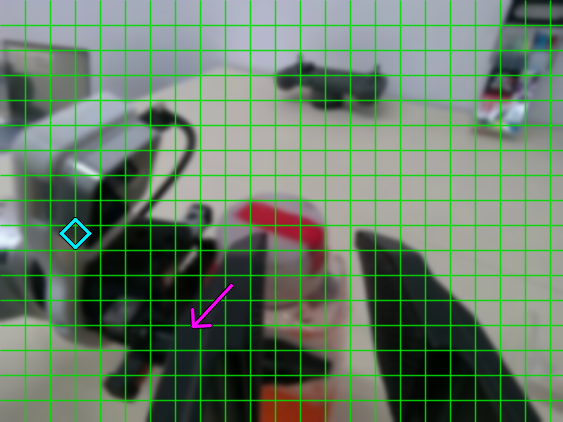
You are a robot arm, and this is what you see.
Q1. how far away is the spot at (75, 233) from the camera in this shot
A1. 12.2 cm.

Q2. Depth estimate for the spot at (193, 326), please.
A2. 6.3 cm.

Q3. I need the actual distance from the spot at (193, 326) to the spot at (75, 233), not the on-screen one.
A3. 8.3 cm.

